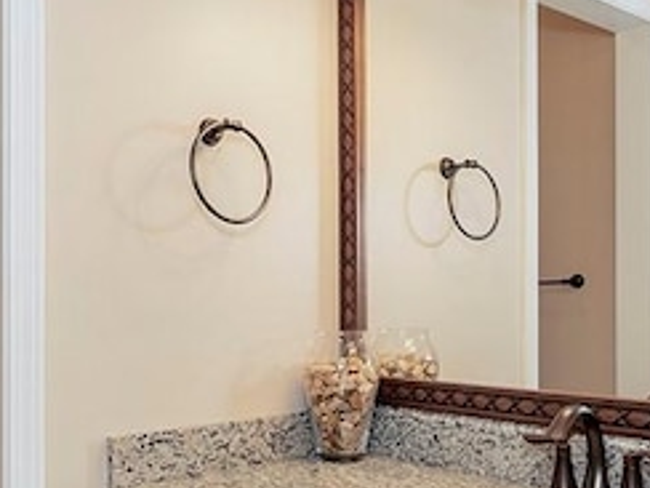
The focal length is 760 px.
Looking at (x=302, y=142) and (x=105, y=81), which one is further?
(x=302, y=142)

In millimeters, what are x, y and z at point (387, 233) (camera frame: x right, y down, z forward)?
(122, -16, 1597)

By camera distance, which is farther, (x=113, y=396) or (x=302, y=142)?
(x=302, y=142)

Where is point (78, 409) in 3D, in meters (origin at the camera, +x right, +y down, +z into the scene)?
(-0.40, 0.27, 1.19)

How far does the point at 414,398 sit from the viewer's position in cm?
149

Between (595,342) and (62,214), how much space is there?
2.96 feet

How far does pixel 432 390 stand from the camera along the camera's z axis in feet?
4.82

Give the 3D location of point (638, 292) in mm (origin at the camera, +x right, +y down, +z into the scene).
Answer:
(500, 84, 1285)

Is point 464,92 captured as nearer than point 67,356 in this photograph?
No

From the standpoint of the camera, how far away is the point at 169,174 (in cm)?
134

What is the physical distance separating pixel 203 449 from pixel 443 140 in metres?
0.77

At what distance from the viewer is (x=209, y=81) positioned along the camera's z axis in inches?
55.8

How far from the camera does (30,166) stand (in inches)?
45.7

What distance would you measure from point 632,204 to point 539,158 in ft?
0.66

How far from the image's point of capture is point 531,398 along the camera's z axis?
1.32 meters

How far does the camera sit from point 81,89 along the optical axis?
124 centimetres

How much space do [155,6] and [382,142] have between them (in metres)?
0.53

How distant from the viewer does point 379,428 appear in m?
1.53

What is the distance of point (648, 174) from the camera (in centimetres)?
129

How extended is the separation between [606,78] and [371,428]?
77 centimetres

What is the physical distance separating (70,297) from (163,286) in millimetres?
178
